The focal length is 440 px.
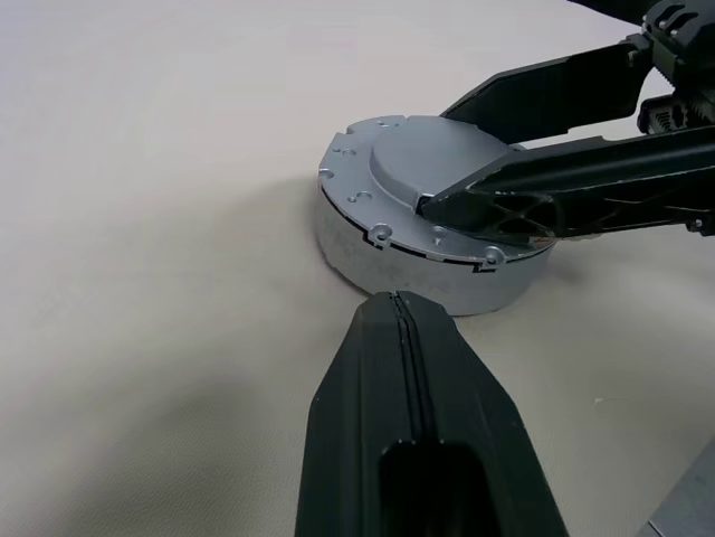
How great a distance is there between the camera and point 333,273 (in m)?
0.17

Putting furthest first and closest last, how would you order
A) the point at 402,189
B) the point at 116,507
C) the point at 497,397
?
the point at 402,189 > the point at 116,507 > the point at 497,397

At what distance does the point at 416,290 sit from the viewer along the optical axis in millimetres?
141

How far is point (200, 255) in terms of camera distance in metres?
0.16

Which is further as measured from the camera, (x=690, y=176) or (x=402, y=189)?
(x=402, y=189)

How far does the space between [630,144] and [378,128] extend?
0.10 meters

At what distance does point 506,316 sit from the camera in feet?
0.55

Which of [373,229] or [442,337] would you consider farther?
[373,229]

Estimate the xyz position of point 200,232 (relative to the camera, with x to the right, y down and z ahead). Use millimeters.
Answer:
(-60, -14, 168)

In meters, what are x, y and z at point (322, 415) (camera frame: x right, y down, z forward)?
(-0.005, 0.021, 0.063)

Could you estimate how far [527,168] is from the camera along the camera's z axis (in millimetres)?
117

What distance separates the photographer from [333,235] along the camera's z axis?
0.495 feet

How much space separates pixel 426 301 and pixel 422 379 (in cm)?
2.6

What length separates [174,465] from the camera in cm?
10.9

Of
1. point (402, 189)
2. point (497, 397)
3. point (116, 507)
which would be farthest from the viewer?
point (402, 189)

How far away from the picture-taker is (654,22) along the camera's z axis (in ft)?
0.45

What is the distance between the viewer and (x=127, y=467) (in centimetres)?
10.8

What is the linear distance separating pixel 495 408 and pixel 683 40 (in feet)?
0.41

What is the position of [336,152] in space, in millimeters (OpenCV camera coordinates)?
(-7, -43, 163)

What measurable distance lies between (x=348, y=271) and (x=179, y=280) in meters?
0.06

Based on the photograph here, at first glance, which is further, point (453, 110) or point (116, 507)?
point (453, 110)

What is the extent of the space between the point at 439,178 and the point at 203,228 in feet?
0.30
